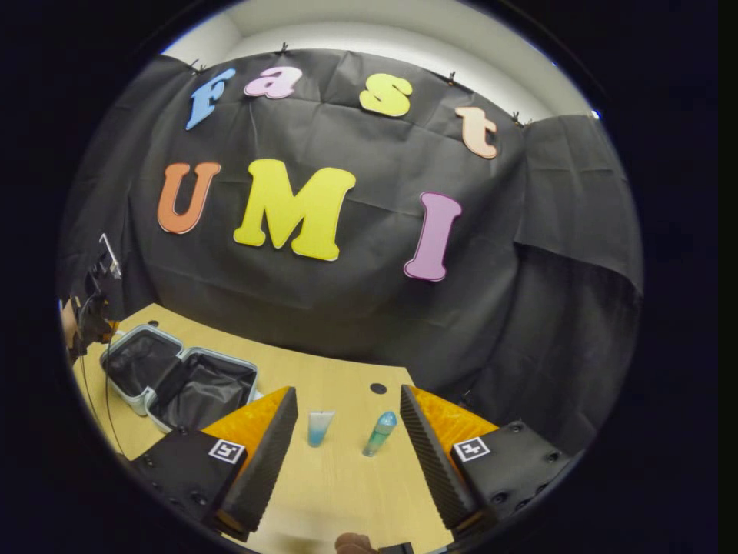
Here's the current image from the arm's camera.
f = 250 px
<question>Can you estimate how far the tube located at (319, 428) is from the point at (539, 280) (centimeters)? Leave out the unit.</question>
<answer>94.6</answer>
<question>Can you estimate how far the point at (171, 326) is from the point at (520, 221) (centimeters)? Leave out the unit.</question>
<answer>147.0</answer>
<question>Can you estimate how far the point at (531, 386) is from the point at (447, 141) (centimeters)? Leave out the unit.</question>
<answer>111.8</answer>
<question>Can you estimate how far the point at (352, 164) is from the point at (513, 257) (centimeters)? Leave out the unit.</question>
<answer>74.8</answer>
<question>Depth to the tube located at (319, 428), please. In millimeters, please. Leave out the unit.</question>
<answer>372</answer>
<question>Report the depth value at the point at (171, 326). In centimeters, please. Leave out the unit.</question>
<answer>65.8</answer>
